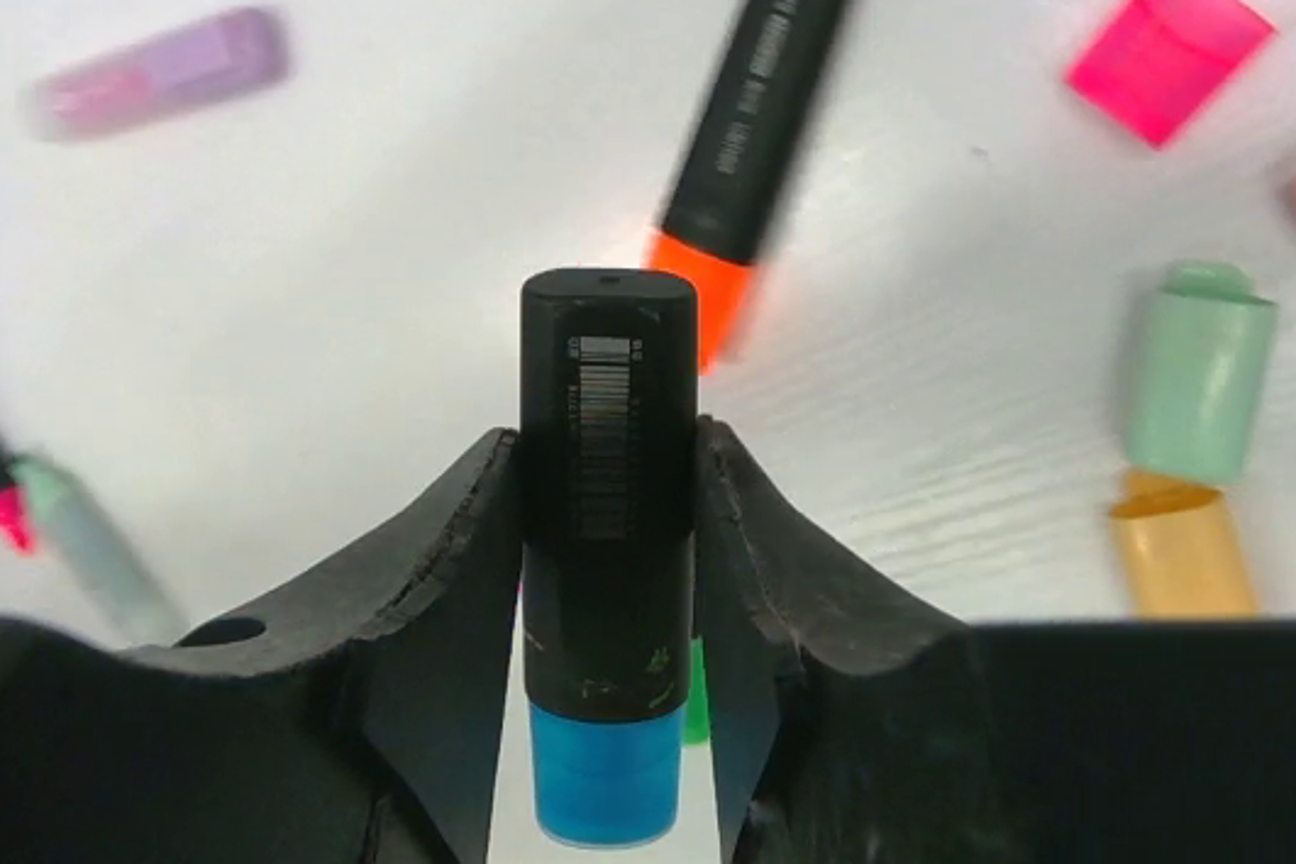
the pink cap near x=1180, y=37 depth value = 7.5 in.
camera-nearest of the mint pen cap near x=1206, y=342 and the pastel pink pen near x=218, y=59 = The mint pen cap.
Euclidean distance the pink cap near x=1180, y=37 to the mint pen cap near x=1206, y=342 = 2.4 in.
length of the mint pen cap near x=1206, y=342 = 1.8 in.
